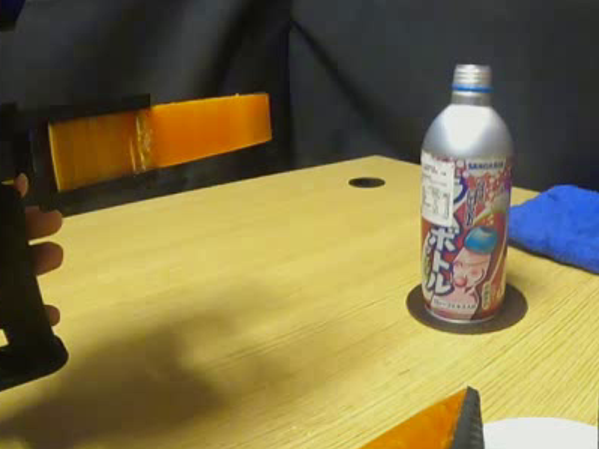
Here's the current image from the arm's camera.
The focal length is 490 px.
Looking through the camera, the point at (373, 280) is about 42 cm away.
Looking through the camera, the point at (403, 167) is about 79 cm away.
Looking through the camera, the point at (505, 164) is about 28 cm away.
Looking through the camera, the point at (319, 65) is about 95 cm away.
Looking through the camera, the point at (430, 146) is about 29 cm away.
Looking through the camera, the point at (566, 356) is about 26 cm away.
